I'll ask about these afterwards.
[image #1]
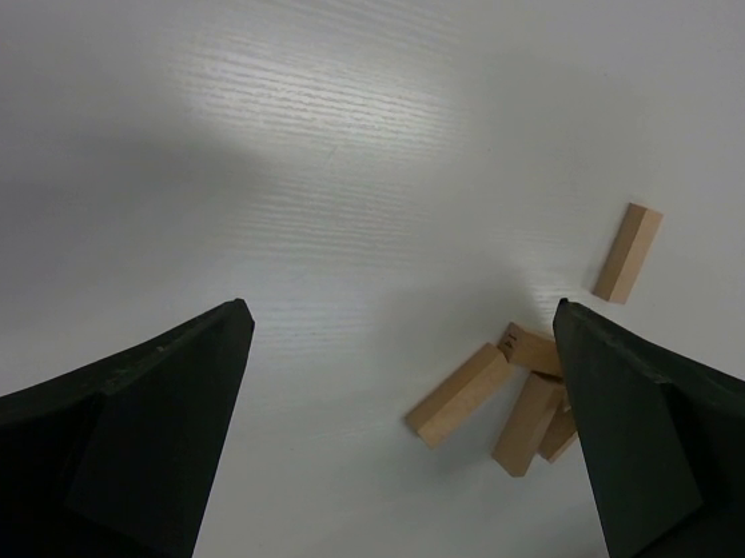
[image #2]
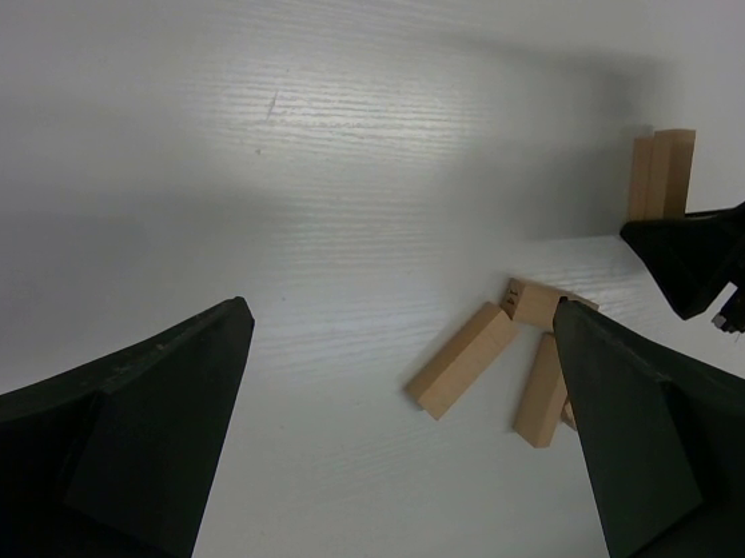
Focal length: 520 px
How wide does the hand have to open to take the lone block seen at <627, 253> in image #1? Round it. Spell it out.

three centimetres

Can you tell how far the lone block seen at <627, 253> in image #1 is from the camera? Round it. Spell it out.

thirty-nine centimetres

